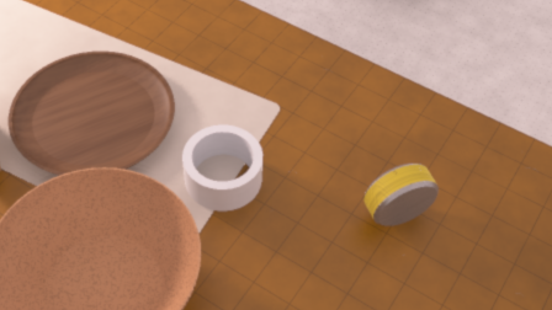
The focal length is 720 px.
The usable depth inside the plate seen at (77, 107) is 13 mm.
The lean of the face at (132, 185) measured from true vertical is 21°.
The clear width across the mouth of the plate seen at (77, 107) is 210 mm.
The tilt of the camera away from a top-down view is 37°.
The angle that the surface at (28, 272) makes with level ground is 49°.
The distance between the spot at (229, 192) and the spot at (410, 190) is 212 mm.
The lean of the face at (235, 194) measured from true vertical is 0°.
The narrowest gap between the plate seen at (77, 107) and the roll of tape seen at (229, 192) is 42 mm.
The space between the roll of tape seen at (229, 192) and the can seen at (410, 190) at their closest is 129 mm.
